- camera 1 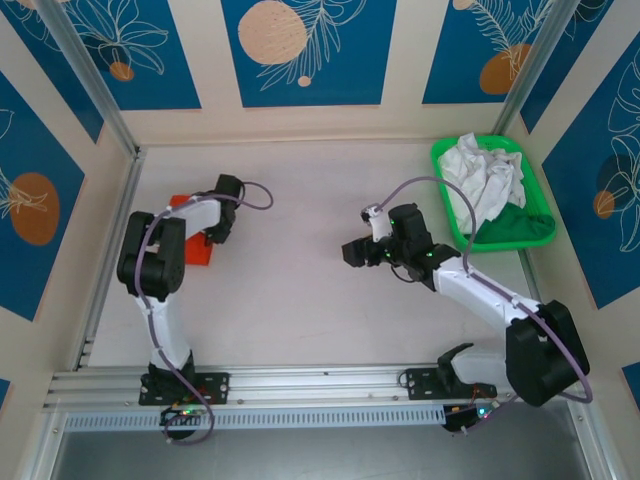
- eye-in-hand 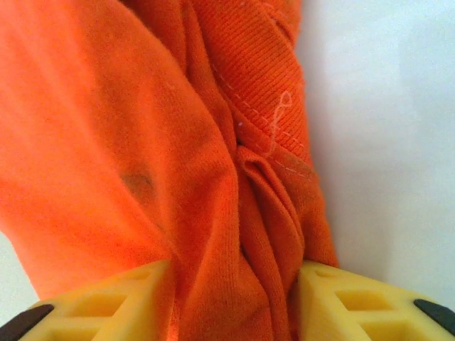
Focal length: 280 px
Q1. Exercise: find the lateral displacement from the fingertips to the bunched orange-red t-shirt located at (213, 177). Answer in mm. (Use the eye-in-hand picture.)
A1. 5 millimetres left.

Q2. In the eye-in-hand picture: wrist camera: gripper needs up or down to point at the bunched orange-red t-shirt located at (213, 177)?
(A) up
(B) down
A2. A

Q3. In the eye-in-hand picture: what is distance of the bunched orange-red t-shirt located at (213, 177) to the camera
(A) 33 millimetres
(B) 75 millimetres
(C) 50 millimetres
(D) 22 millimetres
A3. B

